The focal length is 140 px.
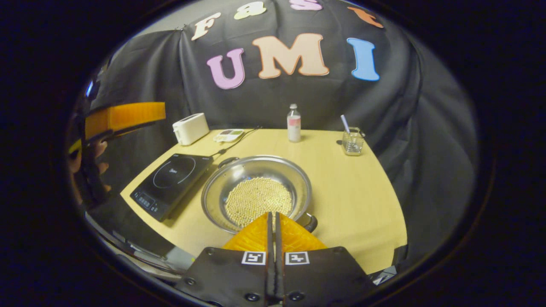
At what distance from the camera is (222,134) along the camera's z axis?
0.755m

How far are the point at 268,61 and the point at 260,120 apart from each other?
1.346ft

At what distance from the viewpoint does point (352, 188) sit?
1.216 feet

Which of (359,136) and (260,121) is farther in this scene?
(260,121)

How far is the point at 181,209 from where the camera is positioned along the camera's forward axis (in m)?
0.322

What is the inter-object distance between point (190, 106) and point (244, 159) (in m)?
0.846

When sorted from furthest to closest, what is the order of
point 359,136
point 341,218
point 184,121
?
point 184,121 > point 359,136 > point 341,218

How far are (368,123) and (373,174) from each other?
0.421 m

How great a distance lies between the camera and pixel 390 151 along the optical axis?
677mm

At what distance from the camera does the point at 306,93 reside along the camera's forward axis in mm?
638

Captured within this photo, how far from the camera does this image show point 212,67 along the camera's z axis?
632 millimetres

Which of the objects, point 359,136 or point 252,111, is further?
point 252,111

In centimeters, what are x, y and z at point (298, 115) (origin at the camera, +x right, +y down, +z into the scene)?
(10.9, -21.2, 58.0)

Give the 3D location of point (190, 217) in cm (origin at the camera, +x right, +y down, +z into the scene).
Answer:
(-24.0, 19.4, 30.4)

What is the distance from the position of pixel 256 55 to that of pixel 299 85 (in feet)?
1.055

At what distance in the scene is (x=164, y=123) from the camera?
2.105 ft

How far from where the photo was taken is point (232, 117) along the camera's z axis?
2.768 ft

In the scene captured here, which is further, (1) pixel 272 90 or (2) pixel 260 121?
(2) pixel 260 121

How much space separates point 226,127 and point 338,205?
0.865 meters

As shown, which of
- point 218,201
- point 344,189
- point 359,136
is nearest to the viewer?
point 218,201

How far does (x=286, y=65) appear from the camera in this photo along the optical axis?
21.99 inches

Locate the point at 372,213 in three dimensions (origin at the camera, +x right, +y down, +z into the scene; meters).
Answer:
(0.273, 0.176, 0.275)

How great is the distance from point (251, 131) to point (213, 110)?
0.353 m
